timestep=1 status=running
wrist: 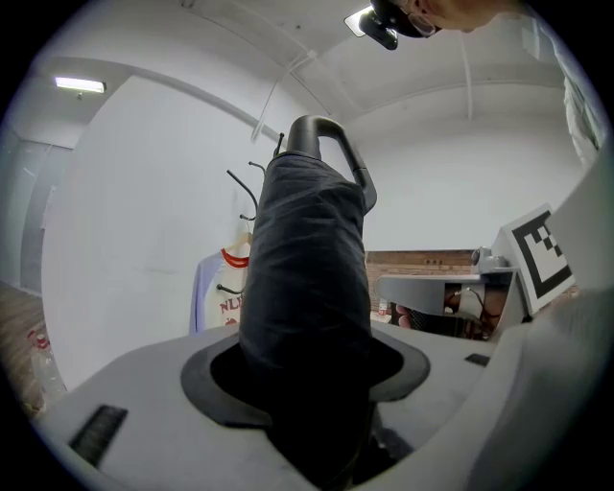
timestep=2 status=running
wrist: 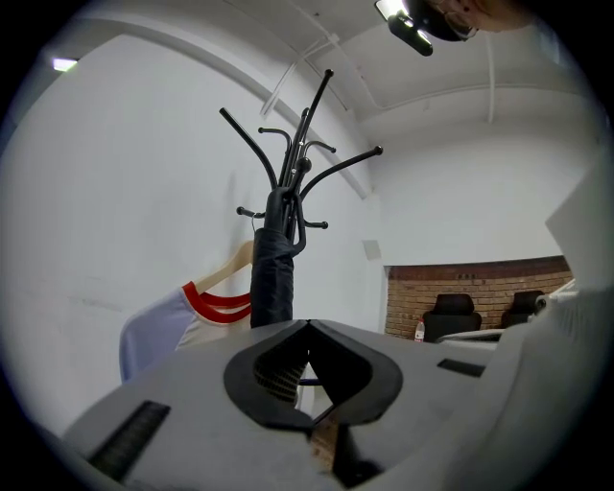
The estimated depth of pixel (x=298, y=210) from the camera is 24 centimeters.
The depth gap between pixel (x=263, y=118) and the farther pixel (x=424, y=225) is 60 centimeters.
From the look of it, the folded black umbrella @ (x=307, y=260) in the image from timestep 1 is 6 centimeters from the camera.
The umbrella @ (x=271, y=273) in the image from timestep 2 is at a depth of 18 centimeters.
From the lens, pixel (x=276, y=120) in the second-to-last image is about 102 centimeters away.
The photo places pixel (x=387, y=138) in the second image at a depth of 169 centimeters.
